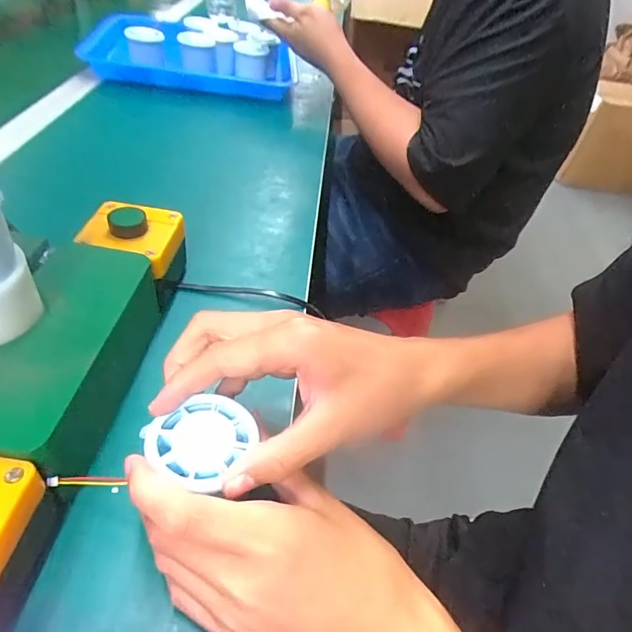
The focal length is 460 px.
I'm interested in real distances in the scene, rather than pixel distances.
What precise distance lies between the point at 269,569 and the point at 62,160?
0.612m

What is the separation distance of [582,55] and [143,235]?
1.809ft

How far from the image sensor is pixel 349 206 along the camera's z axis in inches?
30.52

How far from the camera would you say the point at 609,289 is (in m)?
0.300

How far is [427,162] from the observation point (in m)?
0.573

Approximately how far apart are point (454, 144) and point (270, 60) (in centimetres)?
44.2

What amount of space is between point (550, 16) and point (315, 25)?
318 mm

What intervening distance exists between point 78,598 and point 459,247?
668 mm

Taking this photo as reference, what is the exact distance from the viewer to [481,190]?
62.0 cm

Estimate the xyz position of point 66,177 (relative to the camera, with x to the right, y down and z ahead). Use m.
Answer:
(-0.338, -0.188, 0.625)

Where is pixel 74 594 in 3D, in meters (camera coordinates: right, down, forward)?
(-0.122, 0.141, 0.234)

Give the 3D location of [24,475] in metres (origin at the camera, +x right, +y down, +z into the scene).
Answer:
(-0.138, 0.076, 0.219)

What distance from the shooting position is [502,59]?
513mm

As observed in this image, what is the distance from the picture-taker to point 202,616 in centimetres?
21.7

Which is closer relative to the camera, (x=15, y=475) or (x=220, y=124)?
(x=15, y=475)

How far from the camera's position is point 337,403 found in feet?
0.764

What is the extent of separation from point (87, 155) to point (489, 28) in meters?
0.529

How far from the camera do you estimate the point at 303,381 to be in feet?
0.775

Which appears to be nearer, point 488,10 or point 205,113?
point 488,10

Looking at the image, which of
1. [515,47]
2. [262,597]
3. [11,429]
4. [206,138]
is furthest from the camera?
[206,138]

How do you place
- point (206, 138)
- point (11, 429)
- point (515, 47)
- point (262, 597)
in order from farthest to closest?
1. point (206, 138)
2. point (515, 47)
3. point (11, 429)
4. point (262, 597)

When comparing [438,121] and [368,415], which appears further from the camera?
[438,121]

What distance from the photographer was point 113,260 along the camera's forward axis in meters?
0.331
